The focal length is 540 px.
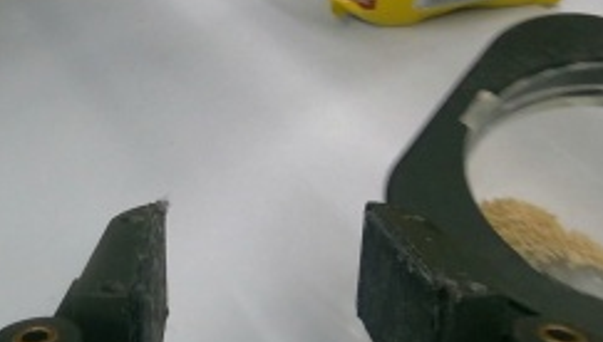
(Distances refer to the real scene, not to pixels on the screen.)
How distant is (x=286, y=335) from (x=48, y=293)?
0.096m

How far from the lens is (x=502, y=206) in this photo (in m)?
0.194

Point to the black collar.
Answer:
(442, 157)

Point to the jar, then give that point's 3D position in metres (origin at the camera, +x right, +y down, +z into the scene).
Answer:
(601,209), at (0.098, 0.013, 0.194)

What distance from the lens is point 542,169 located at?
0.206 m

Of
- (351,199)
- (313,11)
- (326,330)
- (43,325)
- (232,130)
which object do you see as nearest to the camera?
(43,325)

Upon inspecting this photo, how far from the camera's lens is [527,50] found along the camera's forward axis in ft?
0.418

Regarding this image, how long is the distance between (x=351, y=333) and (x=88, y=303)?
121mm

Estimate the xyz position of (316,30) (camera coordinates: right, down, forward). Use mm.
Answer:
(6, -66, 266)

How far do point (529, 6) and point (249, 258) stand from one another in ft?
0.545

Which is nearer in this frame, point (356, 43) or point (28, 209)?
point (28, 209)

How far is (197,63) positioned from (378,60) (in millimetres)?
85

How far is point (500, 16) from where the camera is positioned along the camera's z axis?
0.838ft

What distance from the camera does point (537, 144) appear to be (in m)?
0.212

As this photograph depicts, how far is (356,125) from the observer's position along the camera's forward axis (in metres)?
0.229

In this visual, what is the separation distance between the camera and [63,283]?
0.200 metres

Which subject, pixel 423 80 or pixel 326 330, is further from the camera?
pixel 423 80

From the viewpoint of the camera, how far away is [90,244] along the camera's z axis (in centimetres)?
20.9

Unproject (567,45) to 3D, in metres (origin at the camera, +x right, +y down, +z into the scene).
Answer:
(0.056, -0.026, 0.127)
